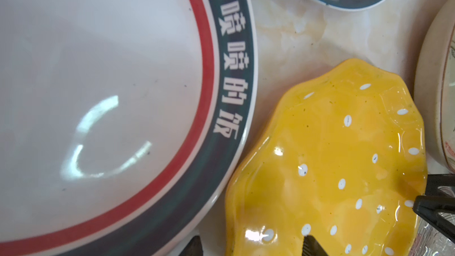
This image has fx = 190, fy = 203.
If the robot picked up the lettered plate at column 123, row 56, it would carry it to the yellow plate at column 329, row 179 by moving it to the right in the frame.
In terms of distance from the viewer, the lettered plate at column 123, row 56 is, compared with the yellow plate at column 329, row 179, closer.
Toward the yellow plate at column 329, row 179, the lettered plate at column 123, row 56 must move in the image in this vertical direction: down.
